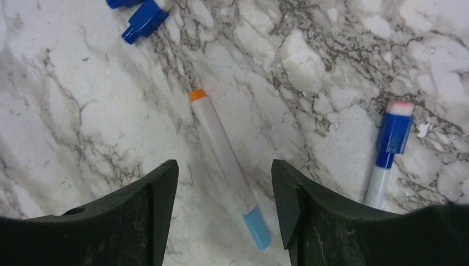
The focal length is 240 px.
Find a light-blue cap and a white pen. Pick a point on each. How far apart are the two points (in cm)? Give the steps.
Light-blue cap: pixel (259, 228), depth ~ 17.1 cm
White pen: pixel (221, 150), depth ~ 17.3 cm
Gap across the image ~ 6.2 cm
Depth gap = 17.3 - 17.1 = 0.2 cm
Straight-line distance = sqrt(gap across the image**2 + depth gap**2) = sqrt(6.2**2 + 0.2**2) = 6.2 cm
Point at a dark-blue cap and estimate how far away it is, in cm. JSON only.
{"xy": [393, 136], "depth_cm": 13.6}
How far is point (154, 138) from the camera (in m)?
0.185
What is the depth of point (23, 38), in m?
0.195
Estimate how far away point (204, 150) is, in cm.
17.8
